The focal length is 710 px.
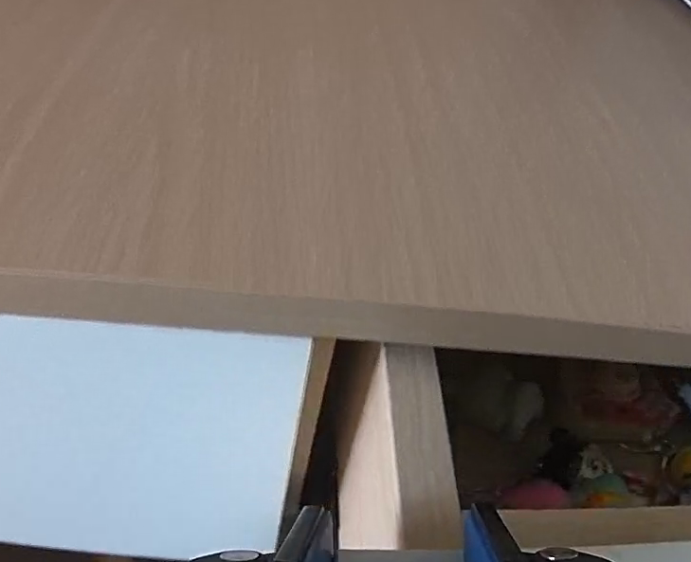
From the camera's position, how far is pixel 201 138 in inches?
8.42

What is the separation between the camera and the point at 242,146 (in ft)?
0.700

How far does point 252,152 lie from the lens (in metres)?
0.212

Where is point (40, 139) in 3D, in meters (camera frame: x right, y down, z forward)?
(-0.092, -0.044, 0.201)

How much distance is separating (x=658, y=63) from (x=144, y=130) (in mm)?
277

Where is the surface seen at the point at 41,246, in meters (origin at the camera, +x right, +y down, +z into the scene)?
(-0.077, -0.010, 0.170)

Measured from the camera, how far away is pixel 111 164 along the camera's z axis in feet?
0.649

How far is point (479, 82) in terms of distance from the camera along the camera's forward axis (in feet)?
0.903

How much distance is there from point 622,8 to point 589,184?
242 mm

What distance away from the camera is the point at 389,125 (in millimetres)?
237

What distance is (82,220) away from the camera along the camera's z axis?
0.179 m

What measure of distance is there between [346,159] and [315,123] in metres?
0.021

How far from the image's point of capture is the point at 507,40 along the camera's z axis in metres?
0.316

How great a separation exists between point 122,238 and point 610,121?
200 mm

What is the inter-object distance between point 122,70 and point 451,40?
0.143 meters

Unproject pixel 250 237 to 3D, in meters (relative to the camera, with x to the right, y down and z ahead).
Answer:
(-0.024, -0.011, 0.184)

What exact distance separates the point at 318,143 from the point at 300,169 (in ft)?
0.053

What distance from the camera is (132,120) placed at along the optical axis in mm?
215
